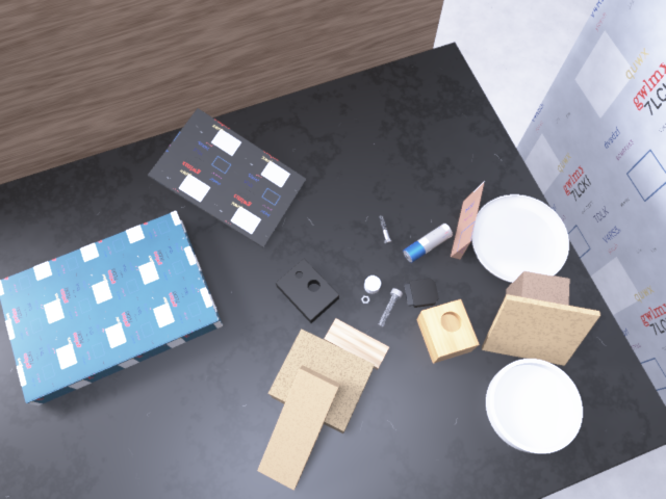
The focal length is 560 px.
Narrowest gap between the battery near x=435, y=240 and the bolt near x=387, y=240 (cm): 2.1
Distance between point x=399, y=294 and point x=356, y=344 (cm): 8.9
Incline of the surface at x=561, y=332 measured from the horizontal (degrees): 69
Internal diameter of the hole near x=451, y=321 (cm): 2.7
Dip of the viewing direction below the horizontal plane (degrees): 69
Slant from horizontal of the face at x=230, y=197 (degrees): 19
